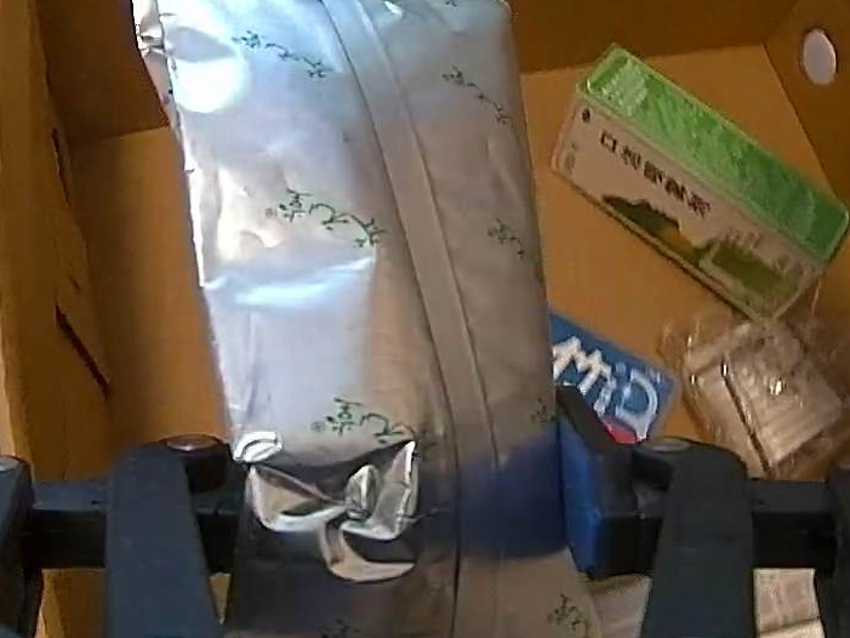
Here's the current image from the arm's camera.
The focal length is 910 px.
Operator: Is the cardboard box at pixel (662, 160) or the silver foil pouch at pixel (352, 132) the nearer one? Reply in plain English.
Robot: The cardboard box at pixel (662, 160) and the silver foil pouch at pixel (352, 132) differ in depth, and the closer of them is the silver foil pouch.
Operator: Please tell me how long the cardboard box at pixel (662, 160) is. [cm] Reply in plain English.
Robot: The estimate for the length of the cardboard box at pixel (662, 160) is 11.2 cm.
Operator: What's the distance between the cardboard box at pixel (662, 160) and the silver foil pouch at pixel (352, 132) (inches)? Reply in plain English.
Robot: The vector from the cardboard box at pixel (662, 160) to the silver foil pouch at pixel (352, 132) has a length of 8.8 in.
